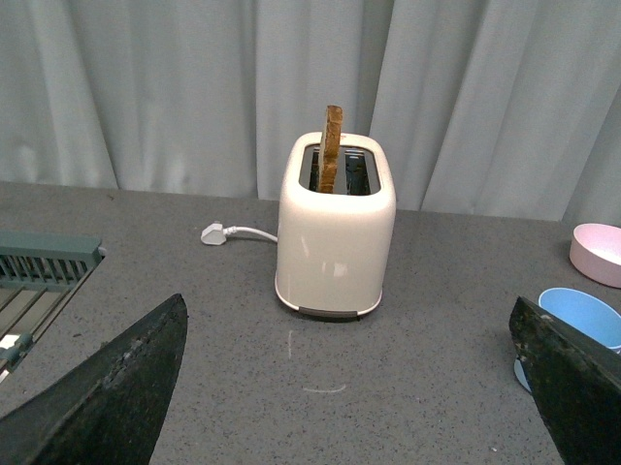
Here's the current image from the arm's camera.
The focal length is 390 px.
(1) Is the blue cups at pixel (585, 321) within a radius of 70 cm around the gripper fingertips?
Solution: yep
